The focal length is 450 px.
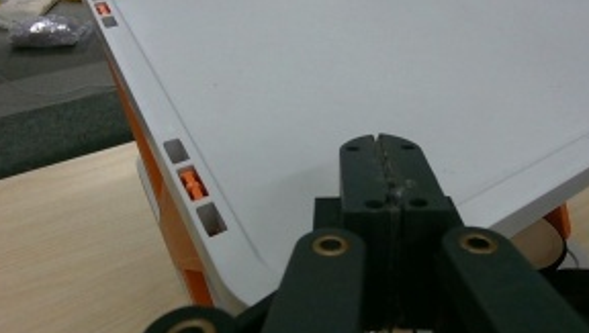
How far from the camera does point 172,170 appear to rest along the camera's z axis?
0.101 m

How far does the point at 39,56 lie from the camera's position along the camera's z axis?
1.694 metres

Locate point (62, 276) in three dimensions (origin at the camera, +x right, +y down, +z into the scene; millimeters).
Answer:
(-144, 69, 297)

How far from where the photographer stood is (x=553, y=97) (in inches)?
5.66

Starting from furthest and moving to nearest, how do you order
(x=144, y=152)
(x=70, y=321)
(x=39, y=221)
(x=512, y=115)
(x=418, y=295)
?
(x=39, y=221) > (x=70, y=321) > (x=144, y=152) > (x=512, y=115) > (x=418, y=295)

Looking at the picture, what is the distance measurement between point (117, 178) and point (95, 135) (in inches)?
43.95

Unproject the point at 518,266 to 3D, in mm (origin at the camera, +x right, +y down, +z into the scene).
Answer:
(32, 15, 62)

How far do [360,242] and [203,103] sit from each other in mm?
80

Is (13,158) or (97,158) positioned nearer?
(97,158)

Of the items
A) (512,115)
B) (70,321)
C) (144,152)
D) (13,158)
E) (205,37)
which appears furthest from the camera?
(13,158)

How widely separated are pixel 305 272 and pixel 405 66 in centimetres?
11.6

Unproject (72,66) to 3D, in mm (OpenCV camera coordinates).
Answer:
(-782, -358, 1643)

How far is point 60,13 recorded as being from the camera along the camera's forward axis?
1.916 meters

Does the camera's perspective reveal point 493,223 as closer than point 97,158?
Yes

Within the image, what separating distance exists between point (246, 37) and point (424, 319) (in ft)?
0.424

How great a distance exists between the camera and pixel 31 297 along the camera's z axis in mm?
288

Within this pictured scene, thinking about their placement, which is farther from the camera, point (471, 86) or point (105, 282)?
point (105, 282)

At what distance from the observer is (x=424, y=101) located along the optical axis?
13.9cm

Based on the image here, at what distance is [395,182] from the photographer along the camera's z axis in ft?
0.272

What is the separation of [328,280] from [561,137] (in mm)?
104

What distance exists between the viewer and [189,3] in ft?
0.637

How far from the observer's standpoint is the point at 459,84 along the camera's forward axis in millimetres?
150

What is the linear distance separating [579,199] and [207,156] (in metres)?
0.336
